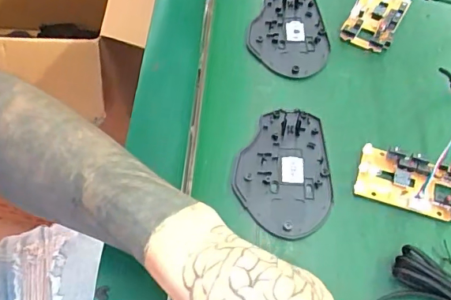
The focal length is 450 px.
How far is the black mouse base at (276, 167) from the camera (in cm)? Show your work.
Edges: (283, 109), (283, 239)
True size ≈ 10.1 cm
Size in pixels = 239 - 109 = 130 px
Distance = focal length * true size / size in pixels = 450 * 10.1 / 130 = 35.0 cm
